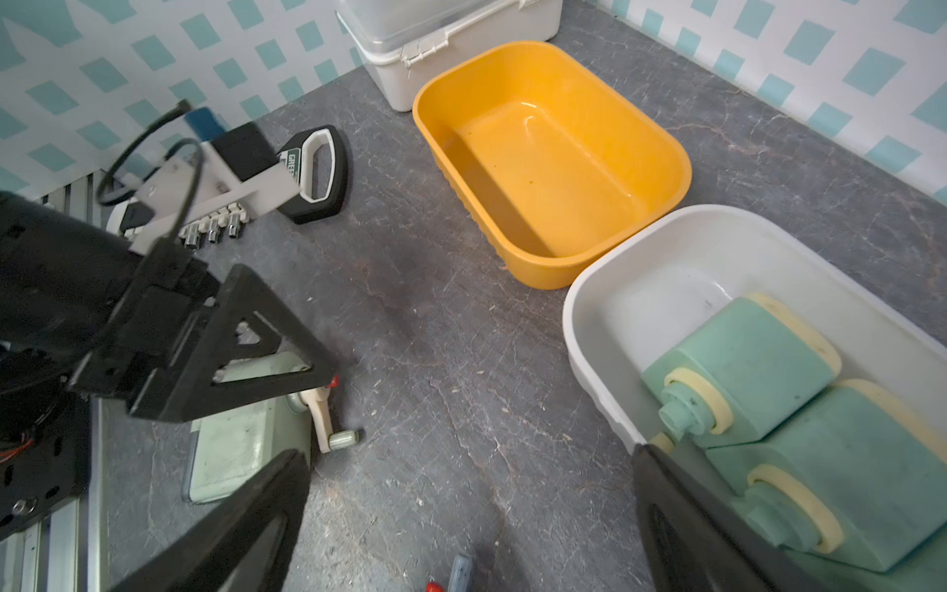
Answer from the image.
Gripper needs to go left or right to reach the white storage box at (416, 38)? Left, as far as I can tell.
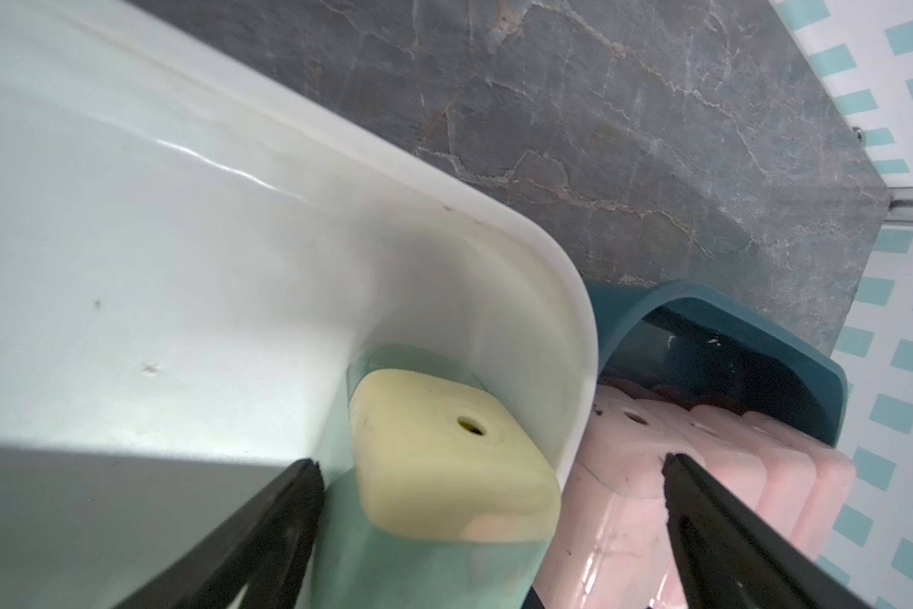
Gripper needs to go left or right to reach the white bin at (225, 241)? Left, as far as I can tell.
